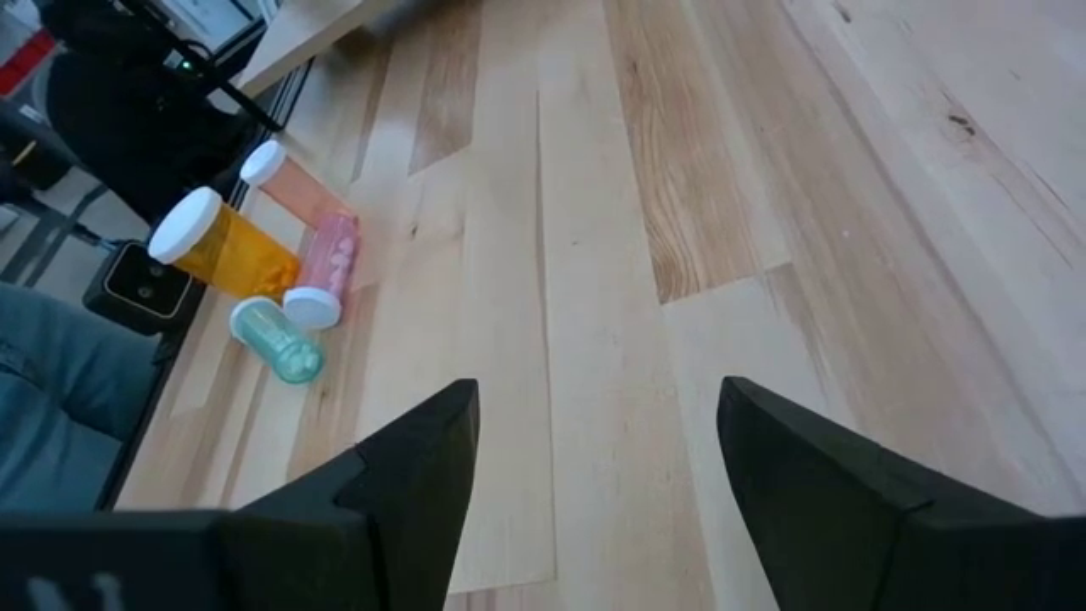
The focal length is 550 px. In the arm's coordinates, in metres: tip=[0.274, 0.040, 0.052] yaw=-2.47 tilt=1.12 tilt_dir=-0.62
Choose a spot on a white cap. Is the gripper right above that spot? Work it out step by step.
White cap: at (187, 223)
Spot straight below the gripper: (694, 499)
Gap right in the picture ≈ -0.212 m
Gap up in the picture ≈ 0.152 m
Picture right, in the arm's axes = (cos(yaw), sin(yaw)) = (cos(-2.47), sin(-2.47)) = (-0.783, -0.622)
Picture up, in the arm's axes = (-sin(yaw), cos(yaw)) = (0.622, -0.783)
Move = gap right × picture right + gap up × picture up = -0.212 × (-0.783, -0.622) + 0.152 × (0.622, -0.783) = (0.261, 0.013) m
New position = tip + move = (0.274, 0.040) + (0.261, 0.013) = (0.535, 0.053) m
Distance to move = √(0.261² + 0.013²) = 0.261 m
Lined up (within 0.02 m)? 0.261 ≥ 0.02, so no
